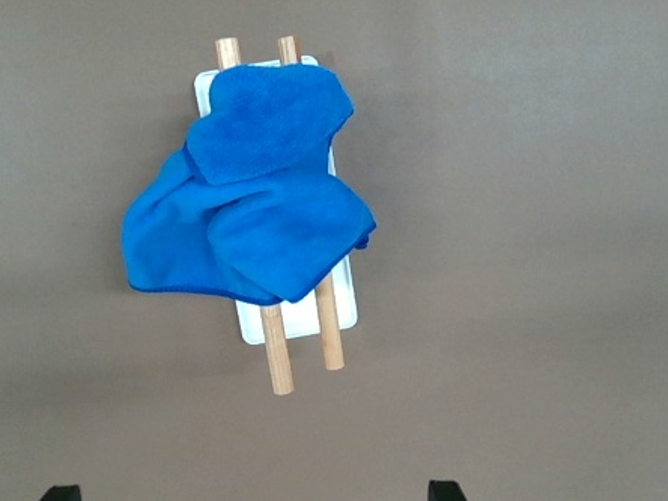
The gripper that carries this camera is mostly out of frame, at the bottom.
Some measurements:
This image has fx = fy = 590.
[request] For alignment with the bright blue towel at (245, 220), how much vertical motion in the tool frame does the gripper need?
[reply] up 0.077 meters
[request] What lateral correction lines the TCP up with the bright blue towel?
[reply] left 0.022 meters
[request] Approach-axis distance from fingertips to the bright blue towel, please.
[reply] around 0.219 meters
